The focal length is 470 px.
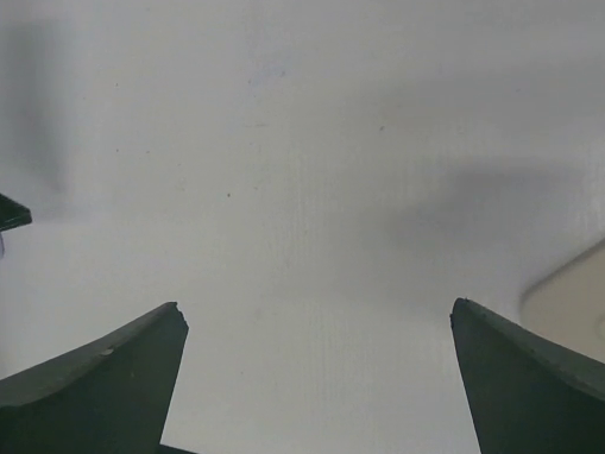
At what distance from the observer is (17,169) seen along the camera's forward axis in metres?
0.44

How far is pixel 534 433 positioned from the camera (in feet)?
0.29

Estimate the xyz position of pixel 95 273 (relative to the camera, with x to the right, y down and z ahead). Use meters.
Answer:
(-0.183, 0.042, 0.414)

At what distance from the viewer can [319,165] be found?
1.007 feet

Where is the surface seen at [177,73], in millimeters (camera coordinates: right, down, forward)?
(-90, -111, 347)

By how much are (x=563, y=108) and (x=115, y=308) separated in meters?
0.37

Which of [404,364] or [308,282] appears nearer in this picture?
[404,364]

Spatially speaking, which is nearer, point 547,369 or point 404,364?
point 547,369

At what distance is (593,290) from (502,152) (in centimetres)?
8.9

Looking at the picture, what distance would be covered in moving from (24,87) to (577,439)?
480 mm

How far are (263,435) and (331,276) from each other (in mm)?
146

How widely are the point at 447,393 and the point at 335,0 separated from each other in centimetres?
25.5

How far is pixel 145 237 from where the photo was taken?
1.253 ft

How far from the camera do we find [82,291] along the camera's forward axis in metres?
0.42

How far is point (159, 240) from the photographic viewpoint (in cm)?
37.6

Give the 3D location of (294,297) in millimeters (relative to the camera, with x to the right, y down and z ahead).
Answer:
(-6, 50, 328)

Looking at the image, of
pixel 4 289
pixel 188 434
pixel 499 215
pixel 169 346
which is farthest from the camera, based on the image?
pixel 4 289

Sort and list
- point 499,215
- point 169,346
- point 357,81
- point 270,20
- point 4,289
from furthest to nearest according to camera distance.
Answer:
1. point 4,289
2. point 270,20
3. point 357,81
4. point 499,215
5. point 169,346

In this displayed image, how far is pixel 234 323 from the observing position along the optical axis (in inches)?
13.93

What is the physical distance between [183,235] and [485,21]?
0.824 feet

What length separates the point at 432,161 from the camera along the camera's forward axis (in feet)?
0.90

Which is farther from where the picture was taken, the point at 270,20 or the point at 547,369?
the point at 270,20

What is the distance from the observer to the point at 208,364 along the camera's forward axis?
14.59 inches
